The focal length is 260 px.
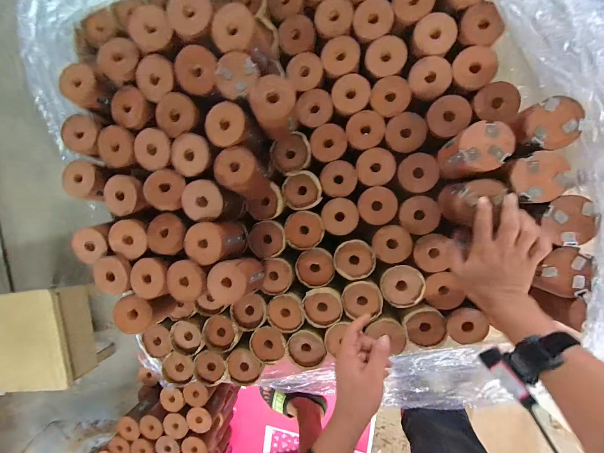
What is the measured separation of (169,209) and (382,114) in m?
0.478

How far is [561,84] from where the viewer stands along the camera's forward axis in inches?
16.14

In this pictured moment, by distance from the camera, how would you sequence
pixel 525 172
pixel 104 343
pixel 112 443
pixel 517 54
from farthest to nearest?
pixel 104 343
pixel 112 443
pixel 517 54
pixel 525 172

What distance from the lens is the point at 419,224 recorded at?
522 mm

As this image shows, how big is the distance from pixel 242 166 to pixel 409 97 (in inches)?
14.17

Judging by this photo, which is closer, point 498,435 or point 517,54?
point 517,54

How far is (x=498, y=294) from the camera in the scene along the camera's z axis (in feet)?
1.223

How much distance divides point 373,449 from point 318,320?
0.763 m

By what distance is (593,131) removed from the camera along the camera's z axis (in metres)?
0.380

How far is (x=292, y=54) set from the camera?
0.542 meters

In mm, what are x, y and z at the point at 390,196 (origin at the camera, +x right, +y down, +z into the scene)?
(184, -63, 529)

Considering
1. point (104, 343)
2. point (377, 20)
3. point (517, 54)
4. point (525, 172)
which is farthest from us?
point (104, 343)

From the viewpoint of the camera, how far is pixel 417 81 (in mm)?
505

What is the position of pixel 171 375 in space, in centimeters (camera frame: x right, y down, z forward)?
(-31.4, 35.8, 61.6)

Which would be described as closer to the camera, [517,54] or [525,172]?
[525,172]

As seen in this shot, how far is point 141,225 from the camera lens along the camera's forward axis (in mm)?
511

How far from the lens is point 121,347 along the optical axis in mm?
1124

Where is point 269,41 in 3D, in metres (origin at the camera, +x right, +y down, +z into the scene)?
(-0.068, -0.388, 0.534)

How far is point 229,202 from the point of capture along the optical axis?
0.530 meters

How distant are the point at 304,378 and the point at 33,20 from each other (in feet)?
2.949

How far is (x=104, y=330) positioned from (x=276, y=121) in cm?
118.5

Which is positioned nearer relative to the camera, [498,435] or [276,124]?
[276,124]

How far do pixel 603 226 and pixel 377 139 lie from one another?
0.371 meters
